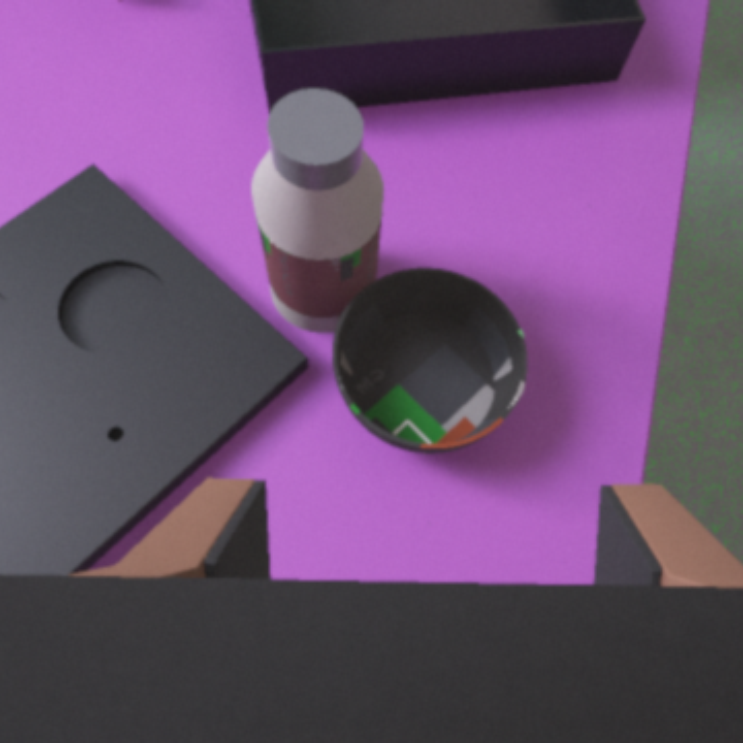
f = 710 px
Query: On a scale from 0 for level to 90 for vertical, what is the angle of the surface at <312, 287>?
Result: 90°
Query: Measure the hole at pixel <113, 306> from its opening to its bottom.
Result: 0.5 cm
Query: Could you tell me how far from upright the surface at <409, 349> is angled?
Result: 90°
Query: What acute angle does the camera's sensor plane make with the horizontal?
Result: 22°
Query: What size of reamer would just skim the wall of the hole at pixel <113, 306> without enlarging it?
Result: 4.4 cm
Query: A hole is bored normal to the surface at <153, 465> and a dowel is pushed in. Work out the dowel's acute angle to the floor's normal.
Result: 0°
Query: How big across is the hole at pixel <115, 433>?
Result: 0.6 cm
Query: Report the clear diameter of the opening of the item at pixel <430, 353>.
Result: 7.3 cm
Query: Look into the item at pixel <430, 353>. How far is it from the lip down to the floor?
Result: 2.6 cm
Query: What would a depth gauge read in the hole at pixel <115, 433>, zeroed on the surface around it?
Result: 0.5 cm
